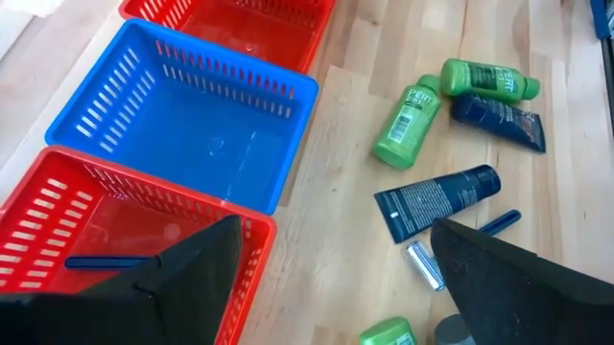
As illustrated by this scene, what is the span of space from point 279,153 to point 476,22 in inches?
11.66

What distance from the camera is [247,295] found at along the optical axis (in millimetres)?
179

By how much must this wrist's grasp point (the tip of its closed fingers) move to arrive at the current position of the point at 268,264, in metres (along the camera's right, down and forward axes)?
(-0.043, 0.050, 0.132)

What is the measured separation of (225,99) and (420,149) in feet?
0.617

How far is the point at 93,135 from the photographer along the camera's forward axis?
225mm

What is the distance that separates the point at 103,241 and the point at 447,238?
23.7 centimetres

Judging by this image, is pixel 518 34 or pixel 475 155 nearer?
pixel 475 155

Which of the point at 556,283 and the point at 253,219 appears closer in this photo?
the point at 556,283

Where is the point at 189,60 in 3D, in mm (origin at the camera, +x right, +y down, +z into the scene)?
(-98, -93, 252)

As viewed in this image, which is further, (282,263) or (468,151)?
(468,151)

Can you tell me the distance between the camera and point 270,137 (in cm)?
27.6

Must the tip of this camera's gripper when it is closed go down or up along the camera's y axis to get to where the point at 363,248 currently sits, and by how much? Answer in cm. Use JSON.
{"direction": "down", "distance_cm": 4.1}

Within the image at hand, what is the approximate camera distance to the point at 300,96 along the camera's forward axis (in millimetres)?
248

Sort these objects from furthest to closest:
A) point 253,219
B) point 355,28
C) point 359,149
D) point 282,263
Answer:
point 355,28 → point 359,149 → point 282,263 → point 253,219

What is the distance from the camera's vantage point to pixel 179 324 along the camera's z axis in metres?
0.067

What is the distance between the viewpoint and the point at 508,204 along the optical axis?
0.289 m

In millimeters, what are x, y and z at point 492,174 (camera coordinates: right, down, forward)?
(157, 0, 266)

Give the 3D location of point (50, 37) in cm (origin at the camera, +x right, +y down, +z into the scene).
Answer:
(-23.8, -12.6, 28.2)

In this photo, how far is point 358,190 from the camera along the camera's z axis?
0.896ft

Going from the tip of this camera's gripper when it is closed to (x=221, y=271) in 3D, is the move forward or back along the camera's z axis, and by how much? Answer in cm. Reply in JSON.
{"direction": "back", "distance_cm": 2.2}

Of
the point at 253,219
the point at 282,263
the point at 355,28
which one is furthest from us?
the point at 355,28

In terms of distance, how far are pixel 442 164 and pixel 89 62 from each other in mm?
340

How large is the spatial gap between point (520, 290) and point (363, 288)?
189 mm

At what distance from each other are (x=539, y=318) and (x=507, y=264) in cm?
1.2

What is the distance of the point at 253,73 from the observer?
244 millimetres

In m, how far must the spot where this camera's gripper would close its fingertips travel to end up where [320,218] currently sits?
0.151

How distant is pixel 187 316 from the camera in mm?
70
